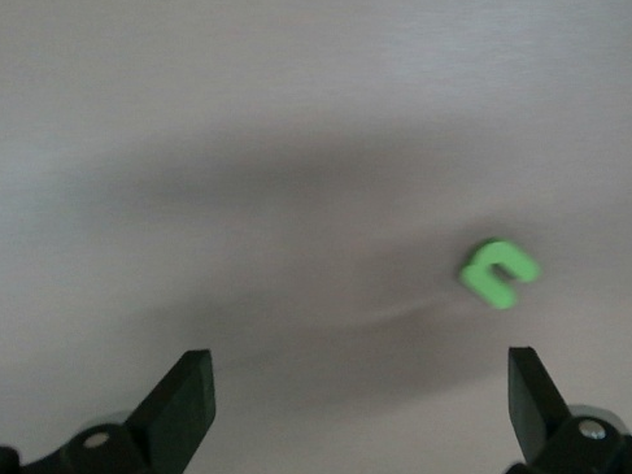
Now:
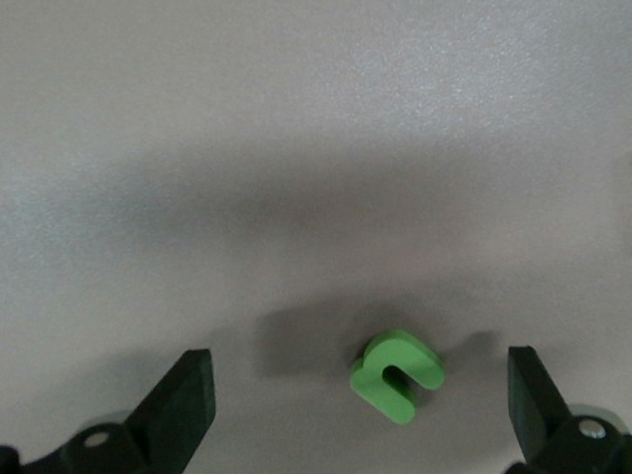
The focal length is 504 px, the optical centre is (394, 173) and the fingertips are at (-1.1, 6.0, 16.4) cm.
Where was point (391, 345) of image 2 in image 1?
[495, 247]
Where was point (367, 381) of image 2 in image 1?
[477, 274]
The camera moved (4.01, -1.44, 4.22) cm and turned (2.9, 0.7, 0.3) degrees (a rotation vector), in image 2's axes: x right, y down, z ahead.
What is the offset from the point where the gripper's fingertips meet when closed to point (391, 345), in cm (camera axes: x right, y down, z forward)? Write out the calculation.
In image 1: (495, 247)
Lens distortion: small
Corrected for the turn = (495, 247) rotated by (-2.9, -0.7, -0.3) degrees = (490, 273)
Shift in x = 490 - 391 = 99 px
Pixels from centre = 490 - 394 = 96 px
Depth = (focal length · move right - pixels from centre · move ahead) / shift = (504 · 4.01 - 96 · 4.22) / 99 = (2021.04 - 405.12) / 99 = 1615.92 / 99 = 16.3 cm
Right of the camera = (x - centre x) · depth / focal length = (391 - 394) · 16.3 / 504 = -0.1 cm
Down from the camera = (y - centre y) · depth / focal length = (345 - 173) · 16.3 / 504 = 5.6 cm
From the fingertips = (right, down, depth) - fingertips = (-0.1, 5.6, 16.3) - (-1.1, 6.0, 16.4) = (1.0, -0.4, -0.1) cm
Between the fingers? yes
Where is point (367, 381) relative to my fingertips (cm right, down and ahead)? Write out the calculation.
In image 1: (477, 274)
Lens distortion: small
Corrected for the turn = (477, 274) rotated by (-2.9, -0.7, -0.3) degrees = (472, 300)
Shift in x = 472 - 367 = 105 px
Pixels from centre = 472 - 394 = 78 px
Depth = (focal length · move right - pixels from centre · move ahead) / shift = (504 · 4.01 - 78 · 4.22) / 105 = (2021.04 - 329.16) / 105 = 1691.88 / 105 = 16.1 cm
Right of the camera = (x - centre x) · depth / focal length = (367 - 394) · 16.1 / 504 = -0.9 cm
Down from the camera = (y - centre y) · depth / focal length = (381 - 173) · 16.1 / 504 = 6.6 cm
From the fingertips = (right, down, depth) - fingertips = (-0.9, 6.6, 16.1) - (-1.1, 6.0, 16.4) = (0.2, 0.6, -0.3) cm
Between the fingers? yes
